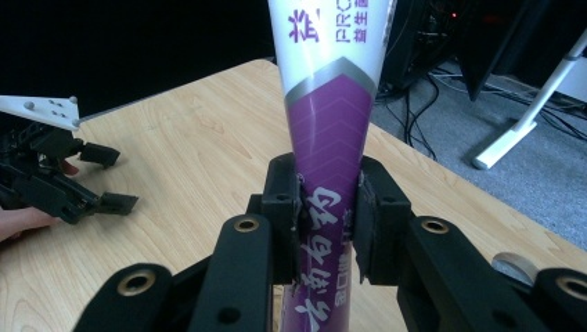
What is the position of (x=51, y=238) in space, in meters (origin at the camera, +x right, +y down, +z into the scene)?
(-0.265, 0.080, 0.328)

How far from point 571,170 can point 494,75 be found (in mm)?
758

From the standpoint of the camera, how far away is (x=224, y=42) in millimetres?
1039

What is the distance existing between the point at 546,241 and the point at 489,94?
5.316 feet

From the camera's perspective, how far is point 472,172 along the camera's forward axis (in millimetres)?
1247

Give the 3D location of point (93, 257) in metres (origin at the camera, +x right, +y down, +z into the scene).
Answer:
(-0.209, 0.097, 0.313)

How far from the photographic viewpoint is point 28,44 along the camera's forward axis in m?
0.668

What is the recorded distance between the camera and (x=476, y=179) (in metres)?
1.223

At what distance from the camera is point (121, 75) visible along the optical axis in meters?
0.831

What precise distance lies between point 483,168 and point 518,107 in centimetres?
61.7

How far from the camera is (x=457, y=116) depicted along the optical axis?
1517 mm

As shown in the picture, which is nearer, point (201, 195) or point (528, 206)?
point (201, 195)

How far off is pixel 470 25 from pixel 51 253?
1.948 meters

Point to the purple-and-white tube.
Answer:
(326, 132)

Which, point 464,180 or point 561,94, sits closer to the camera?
point 464,180

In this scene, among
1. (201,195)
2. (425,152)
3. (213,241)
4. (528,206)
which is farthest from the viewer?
(425,152)

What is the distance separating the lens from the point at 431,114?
1531mm

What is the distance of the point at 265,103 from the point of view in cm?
51.9
